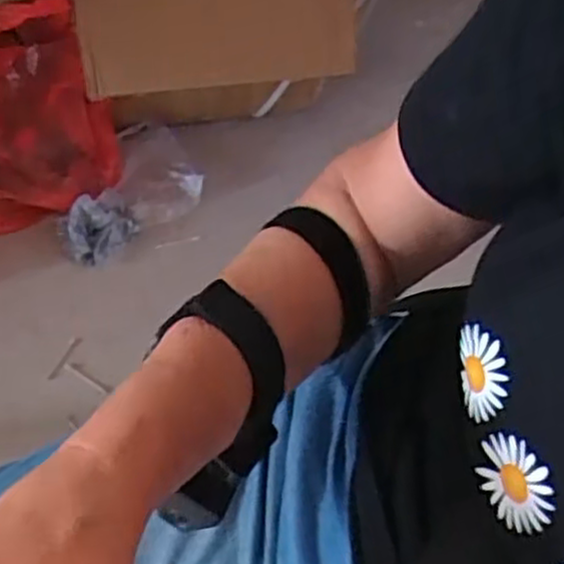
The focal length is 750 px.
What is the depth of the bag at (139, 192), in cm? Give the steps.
Opposite edges: (60, 235), (189, 159)
Actual span ~ 24.5 cm
Span in the image = sqrt((189 - 60)**2 + (235 - 159)**2) = 150 px
Distance from the camera = focal length * actual span / span in the image = 750 * 24.5 / 150 = 122.5 cm
